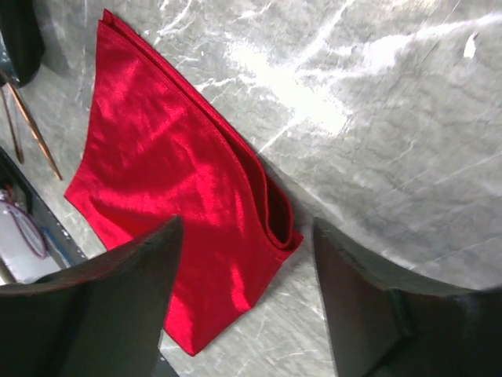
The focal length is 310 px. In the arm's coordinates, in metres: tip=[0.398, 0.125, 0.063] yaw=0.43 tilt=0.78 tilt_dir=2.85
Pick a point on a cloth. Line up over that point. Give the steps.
Cloth: at (165, 157)
Going straight down, the gripper lands at: (297, 192)
Error right in the image ≈ -0.120 m
Error up in the image ≈ 0.001 m
Image right, in the arm's axes = (cos(yaw), sin(yaw)) = (cos(0.43), sin(0.43)) = (0.909, 0.417)
Image up, in the arm's axes = (-sin(yaw), cos(yaw)) = (-0.417, 0.909)
Move = error right * image right + error up * image up = -0.120 * (0.909, 0.417) + 0.001 * (-0.417, 0.909) = (-0.109, -0.049) m
New position = tip + move = (0.398, 0.125) + (-0.109, -0.049) = (0.289, 0.076) m
Length of the move = sqrt((-0.109)^2 + (-0.049)^2) = 0.120 m
Lined up before moving (within 0.02 m)? 0.120 >= 0.02, so no
